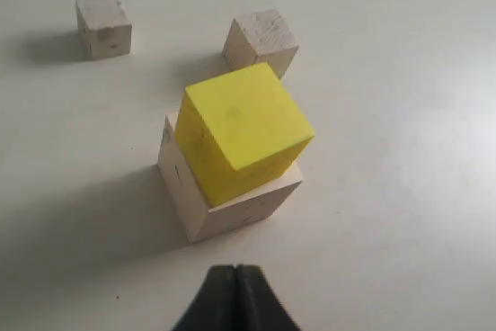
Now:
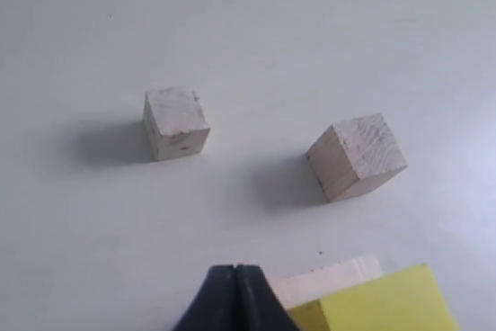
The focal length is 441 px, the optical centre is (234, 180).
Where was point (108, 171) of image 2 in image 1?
[51, 68]
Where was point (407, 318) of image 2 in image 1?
[257, 99]
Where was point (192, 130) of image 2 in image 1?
[116, 26]
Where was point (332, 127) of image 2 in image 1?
[234, 19]
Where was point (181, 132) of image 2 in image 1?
[106, 27]
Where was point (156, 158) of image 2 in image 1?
[91, 57]
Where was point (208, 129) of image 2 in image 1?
[130, 25]
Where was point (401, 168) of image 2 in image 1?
[294, 49]
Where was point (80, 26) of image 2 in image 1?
out of view
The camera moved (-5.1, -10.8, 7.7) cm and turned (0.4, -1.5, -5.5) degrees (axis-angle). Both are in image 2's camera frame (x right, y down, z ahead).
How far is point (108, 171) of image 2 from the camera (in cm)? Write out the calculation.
Same point in image 1: (51, 68)
Lens distortion: small
Without the rotation = (51, 68) rotated by (-0.4, 1.5, 5.5) degrees = (76, 56)
Disparity in y = 56 - 171 = -115 px
Pixels from centre = 56 - 180 = -124 px
Depth = (focal length * move down - pixels from centre * move ahead) / disparity = (441 * (-10.8) - (-124) * 7.7) / (-115) = (-4762.8 - (-954.8)) / (-115) = -3808 / (-115) = 33.1 cm
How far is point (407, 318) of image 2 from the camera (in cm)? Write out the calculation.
Same point in image 1: (257, 99)
Lens distortion: small
Without the rotation = (257, 99) rotated by (-0.4, 1.5, 5.5) degrees = (276, 105)
Disparity in y = 105 - 318 = -213 px
Pixels from centre = 105 - 180 = -75 px
Depth = (focal length * move down - pixels from centre * move ahead) / disparity = (441 * (-10.8) - (-75) * 7.7) / (-213) = (-4762.8 - (-577.5)) / (-213) = -4185.3 / (-213) = 19.6 cm
